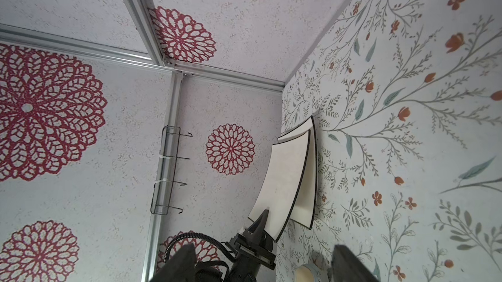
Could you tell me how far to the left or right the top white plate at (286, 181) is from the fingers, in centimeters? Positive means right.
5.4
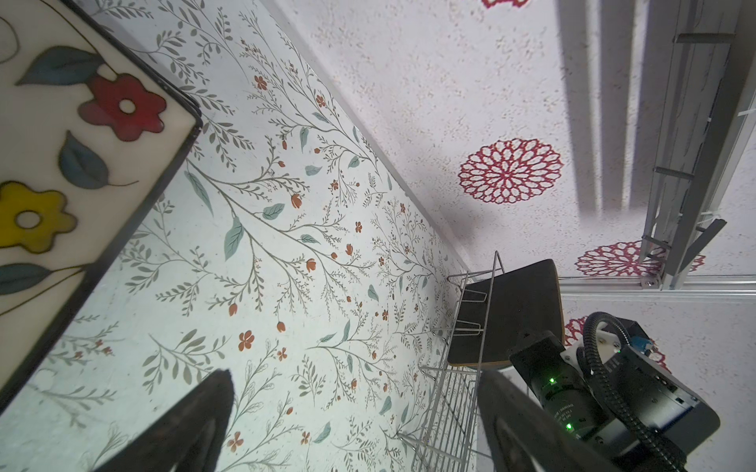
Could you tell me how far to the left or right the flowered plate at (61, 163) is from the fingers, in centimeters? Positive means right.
-16.2
